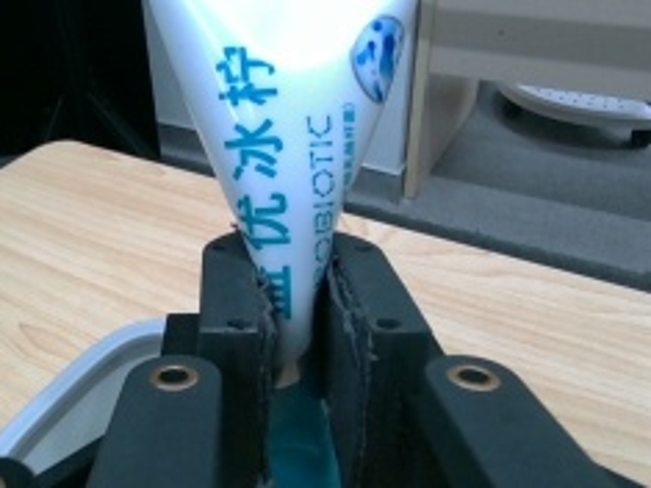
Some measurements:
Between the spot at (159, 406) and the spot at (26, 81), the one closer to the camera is the spot at (159, 406).
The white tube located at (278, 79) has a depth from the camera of 0.080 meters.
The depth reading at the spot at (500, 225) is 1.456 meters.
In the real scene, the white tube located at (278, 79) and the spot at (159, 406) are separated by 0.044 meters, point to point.
